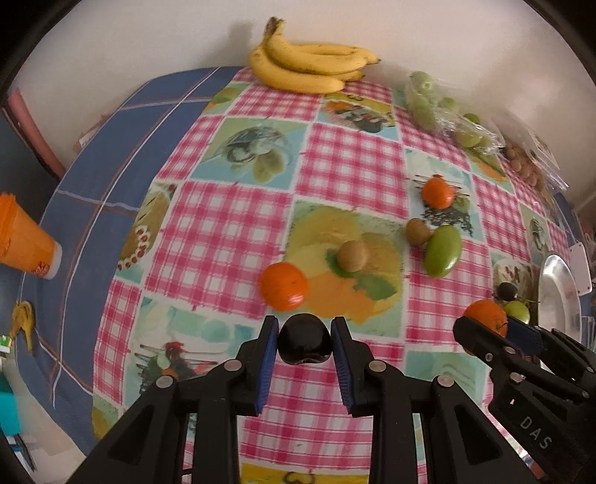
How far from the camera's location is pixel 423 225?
0.636 ft

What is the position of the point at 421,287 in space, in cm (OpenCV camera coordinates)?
(11.3, 2.4, 19.6)

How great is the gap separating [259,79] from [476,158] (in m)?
0.387

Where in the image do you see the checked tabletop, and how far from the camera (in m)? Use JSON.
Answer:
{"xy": [231, 230], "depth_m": 0.204}

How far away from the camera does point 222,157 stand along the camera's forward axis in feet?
0.770

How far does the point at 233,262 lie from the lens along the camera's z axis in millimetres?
193

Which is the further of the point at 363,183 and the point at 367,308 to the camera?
the point at 363,183

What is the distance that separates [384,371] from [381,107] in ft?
1.260

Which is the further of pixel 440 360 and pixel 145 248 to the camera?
pixel 145 248

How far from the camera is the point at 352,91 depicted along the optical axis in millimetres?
310

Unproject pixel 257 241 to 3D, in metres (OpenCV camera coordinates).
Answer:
(-0.040, -0.018, 0.202)

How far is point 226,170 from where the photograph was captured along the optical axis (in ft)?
0.745

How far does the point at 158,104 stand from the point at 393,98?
434 millimetres

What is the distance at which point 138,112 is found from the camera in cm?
27.9

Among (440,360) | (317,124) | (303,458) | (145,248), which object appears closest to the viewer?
(303,458)

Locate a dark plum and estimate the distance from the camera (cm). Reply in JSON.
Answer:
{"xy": [304, 338], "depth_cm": 10.5}

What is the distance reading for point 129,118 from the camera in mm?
273

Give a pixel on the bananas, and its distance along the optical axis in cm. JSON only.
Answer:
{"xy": [309, 66], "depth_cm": 25.4}

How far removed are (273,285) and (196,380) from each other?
9.7 cm

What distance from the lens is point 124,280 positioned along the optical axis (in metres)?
0.179
